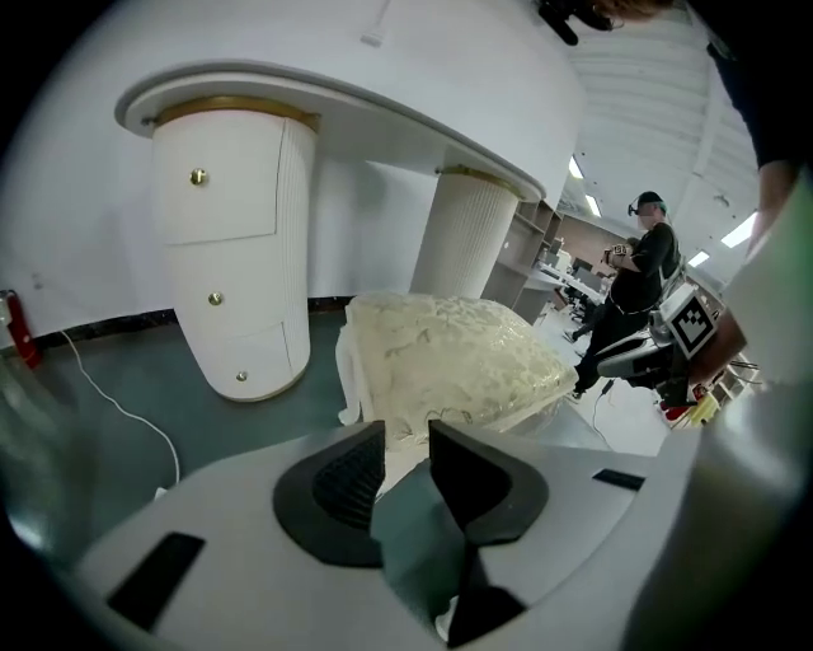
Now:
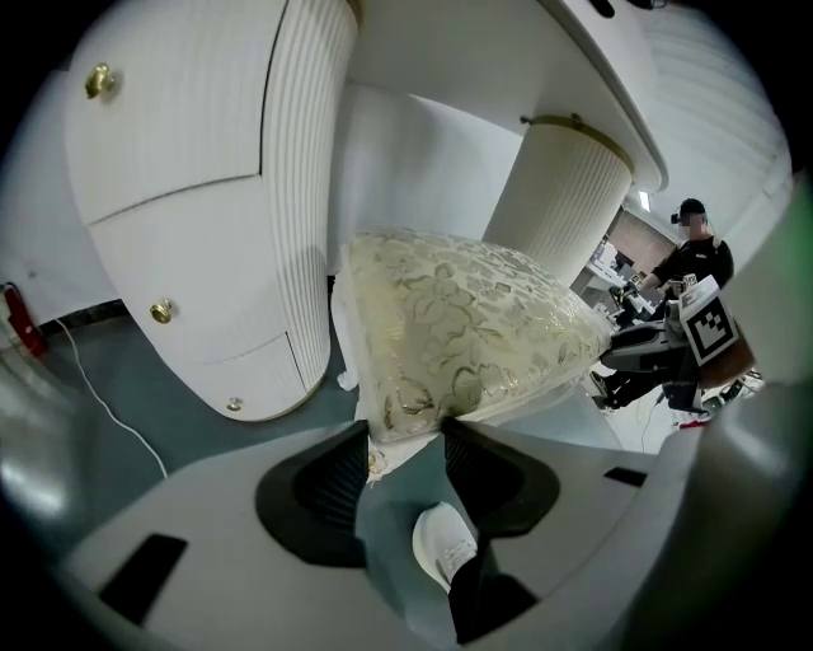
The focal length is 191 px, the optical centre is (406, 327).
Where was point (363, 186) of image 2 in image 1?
[349, 226]
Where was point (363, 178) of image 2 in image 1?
[349, 219]
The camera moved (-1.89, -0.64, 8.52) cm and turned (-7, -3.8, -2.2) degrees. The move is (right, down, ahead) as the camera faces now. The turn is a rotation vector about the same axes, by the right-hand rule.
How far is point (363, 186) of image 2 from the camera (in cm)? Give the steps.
Same point in image 1: (349, 226)
Lens distortion: too large to triangulate
Depth by eye ~ 54.3 cm
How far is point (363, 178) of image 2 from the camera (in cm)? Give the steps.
Same point in image 1: (349, 219)
Lens distortion: too large to triangulate
Depth by eye ~ 52.5 cm
